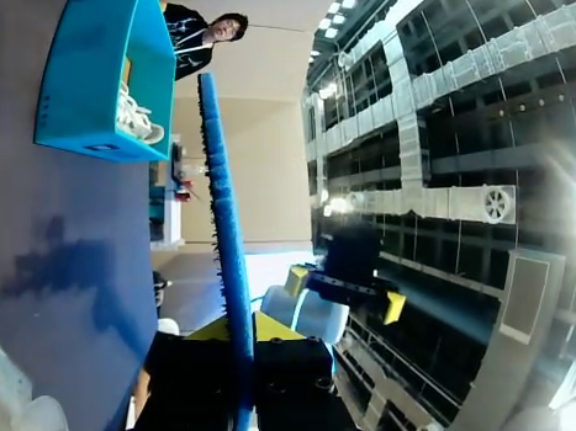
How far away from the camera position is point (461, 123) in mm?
3638

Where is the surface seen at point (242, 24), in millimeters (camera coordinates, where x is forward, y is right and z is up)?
(1274, -230, 1183)

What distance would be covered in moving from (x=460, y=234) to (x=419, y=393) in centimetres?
337.5

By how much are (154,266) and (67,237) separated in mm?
1877

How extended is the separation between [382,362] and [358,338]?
1014 mm

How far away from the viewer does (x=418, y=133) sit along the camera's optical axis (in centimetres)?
433.8

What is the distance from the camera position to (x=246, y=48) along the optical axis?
2072mm

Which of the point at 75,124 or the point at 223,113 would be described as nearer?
the point at 75,124

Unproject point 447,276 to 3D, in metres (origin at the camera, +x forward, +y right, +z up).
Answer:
(4.119, 3.007, -1.109)

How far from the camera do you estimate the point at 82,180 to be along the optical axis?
1.224ft

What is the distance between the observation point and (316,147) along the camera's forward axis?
719.4cm

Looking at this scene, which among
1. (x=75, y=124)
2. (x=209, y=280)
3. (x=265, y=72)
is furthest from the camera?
(x=265, y=72)

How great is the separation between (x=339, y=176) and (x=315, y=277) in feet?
22.09

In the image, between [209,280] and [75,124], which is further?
[209,280]

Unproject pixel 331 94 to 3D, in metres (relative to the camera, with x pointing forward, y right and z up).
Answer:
(6.492, 1.264, 3.259)

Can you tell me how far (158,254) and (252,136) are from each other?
56.70 inches

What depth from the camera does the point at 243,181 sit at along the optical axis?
2393mm

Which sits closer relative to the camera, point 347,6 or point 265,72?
point 265,72

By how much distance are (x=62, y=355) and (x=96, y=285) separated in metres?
0.20

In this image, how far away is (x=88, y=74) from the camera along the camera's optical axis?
9.00 inches

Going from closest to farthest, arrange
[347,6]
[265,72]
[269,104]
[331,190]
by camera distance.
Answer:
[265,72] < [269,104] < [347,6] < [331,190]

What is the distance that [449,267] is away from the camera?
408.3 cm

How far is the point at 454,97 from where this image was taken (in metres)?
3.61
